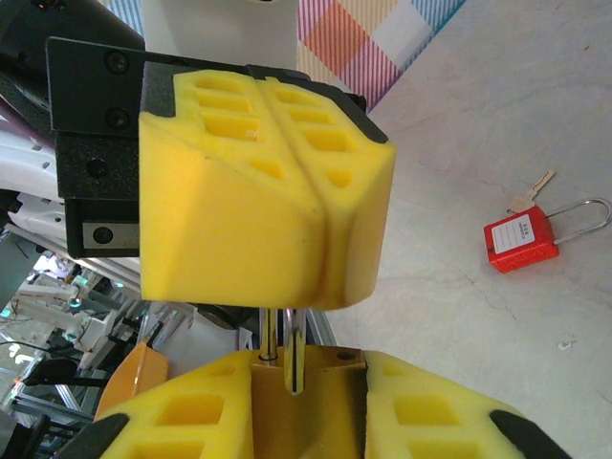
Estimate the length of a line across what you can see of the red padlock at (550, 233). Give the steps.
True span ≈ 3.5 cm
Endpoints: (543, 212), (557, 254)
Span in pixels = sqrt((557 - 543)^2 + (254 - 212)^2) = 44 px
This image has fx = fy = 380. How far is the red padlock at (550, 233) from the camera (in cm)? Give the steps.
Distance = focal length * true span / span in pixels = 380 * 3.5 / 44 = 30.2 cm
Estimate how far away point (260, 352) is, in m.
0.085
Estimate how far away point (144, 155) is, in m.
0.063
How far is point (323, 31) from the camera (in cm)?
64.4
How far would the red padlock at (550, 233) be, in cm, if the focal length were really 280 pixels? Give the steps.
Distance = focal length * true span / span in pixels = 280 * 3.5 / 44 = 22.3 cm
